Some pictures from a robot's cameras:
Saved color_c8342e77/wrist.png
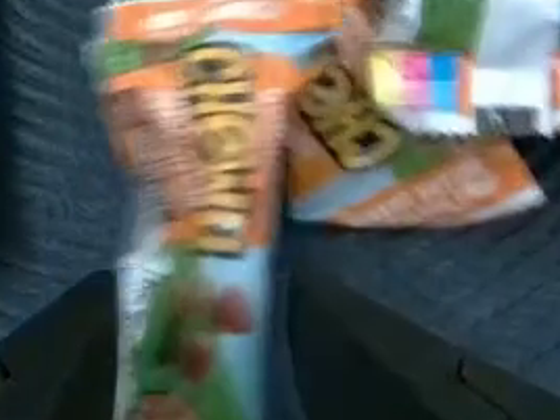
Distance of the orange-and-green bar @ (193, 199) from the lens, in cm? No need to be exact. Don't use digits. eleven centimetres
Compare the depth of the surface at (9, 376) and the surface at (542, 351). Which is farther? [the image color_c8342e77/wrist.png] the surface at (542, 351)
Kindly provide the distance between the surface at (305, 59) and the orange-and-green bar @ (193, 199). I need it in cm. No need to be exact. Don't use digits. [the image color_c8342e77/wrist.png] three centimetres
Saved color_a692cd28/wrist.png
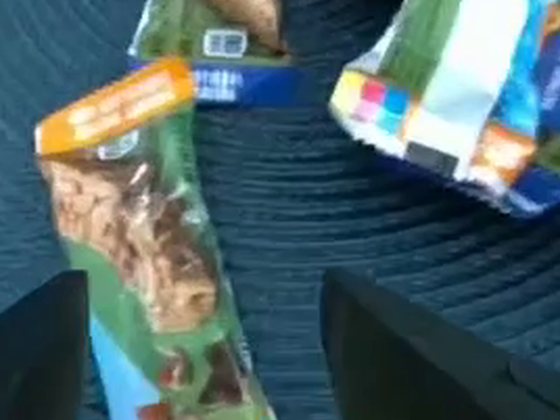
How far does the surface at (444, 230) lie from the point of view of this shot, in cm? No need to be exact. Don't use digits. seventeen centimetres
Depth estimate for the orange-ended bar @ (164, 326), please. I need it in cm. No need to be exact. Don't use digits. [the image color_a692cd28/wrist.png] thirteen centimetres
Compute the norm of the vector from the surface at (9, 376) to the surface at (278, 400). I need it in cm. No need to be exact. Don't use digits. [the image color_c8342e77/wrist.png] seven centimetres
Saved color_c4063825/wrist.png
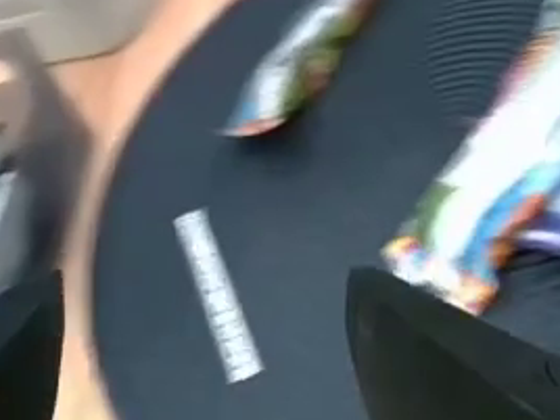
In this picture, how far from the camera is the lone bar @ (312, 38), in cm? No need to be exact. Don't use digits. thirty-five centimetres
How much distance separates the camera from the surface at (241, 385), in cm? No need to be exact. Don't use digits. twenty-eight centimetres
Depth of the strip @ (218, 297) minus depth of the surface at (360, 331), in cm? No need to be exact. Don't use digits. twenty centimetres
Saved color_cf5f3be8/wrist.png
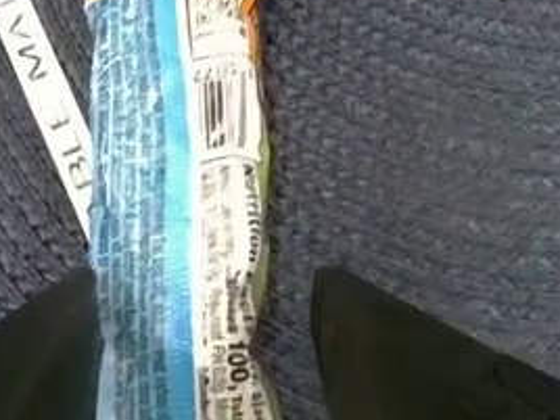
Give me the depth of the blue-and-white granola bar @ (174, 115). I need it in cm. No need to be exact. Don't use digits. thirteen centimetres
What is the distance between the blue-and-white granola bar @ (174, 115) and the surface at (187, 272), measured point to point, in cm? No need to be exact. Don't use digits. three centimetres
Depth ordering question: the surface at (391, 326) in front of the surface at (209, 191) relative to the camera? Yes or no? yes
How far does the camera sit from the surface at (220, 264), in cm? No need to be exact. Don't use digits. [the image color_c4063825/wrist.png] thirty-two centimetres
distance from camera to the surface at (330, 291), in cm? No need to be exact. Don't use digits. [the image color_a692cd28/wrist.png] ten centimetres
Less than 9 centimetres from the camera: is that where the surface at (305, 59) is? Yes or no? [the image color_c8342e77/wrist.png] no
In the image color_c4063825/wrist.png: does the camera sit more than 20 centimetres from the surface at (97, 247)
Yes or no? yes
